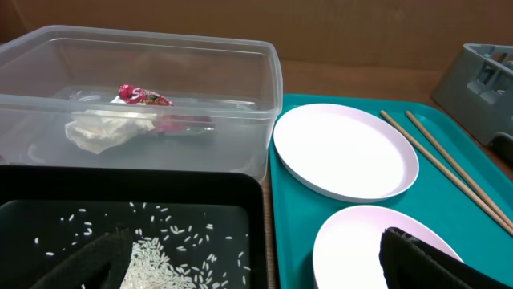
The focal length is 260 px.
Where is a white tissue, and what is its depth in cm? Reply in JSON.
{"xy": [100, 129], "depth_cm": 25.9}
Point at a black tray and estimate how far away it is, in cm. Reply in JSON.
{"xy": [205, 197], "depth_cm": 26.9}
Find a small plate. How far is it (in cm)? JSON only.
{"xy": [346, 153], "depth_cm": 35.3}
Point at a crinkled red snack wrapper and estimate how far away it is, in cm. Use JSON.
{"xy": [134, 95], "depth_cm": 33.4}
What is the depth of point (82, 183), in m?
0.252
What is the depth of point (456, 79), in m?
0.462
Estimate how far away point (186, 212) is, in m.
0.265
